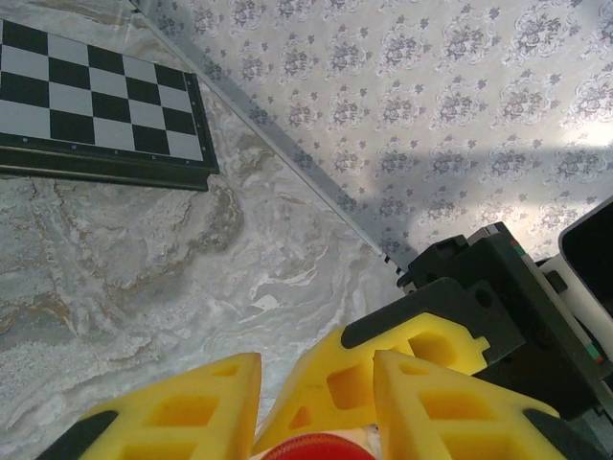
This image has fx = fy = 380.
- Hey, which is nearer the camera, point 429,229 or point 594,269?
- Point 594,269 is closer to the camera.
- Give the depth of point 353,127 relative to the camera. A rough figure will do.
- Somewhere near 63 cm.
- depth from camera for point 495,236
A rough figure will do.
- About 12 cm.
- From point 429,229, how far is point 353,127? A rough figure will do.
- 22 cm
